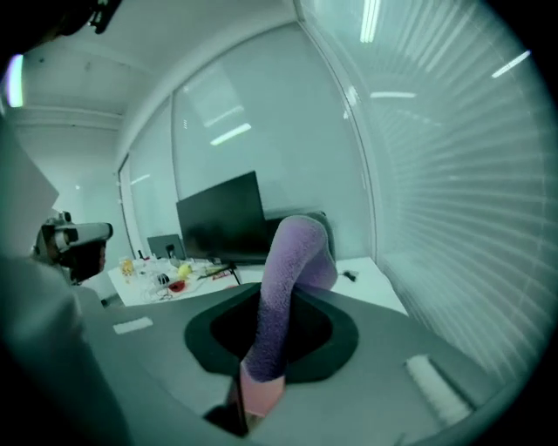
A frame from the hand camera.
What's the distance to the spot at 217,216 from the camera position in centimeters? Digits only.
=> 62.6
Say whether the spot at 302,196 is located less than 80 cm from the camera that shot this.
=> Yes
More than 30 cm between the camera and the spot at 314,185?
=> Yes
how far away is the spot at 166,204 from the camera in this shot
Measure in centimeters. Digits only.
=> 105.5
